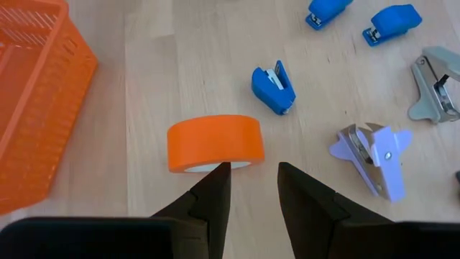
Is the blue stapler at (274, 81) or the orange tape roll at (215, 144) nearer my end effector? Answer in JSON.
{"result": "orange tape roll"}
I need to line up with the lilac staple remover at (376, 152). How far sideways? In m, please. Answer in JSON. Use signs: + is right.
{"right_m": 0.075}
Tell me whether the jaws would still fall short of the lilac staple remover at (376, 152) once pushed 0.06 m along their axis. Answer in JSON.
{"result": false}
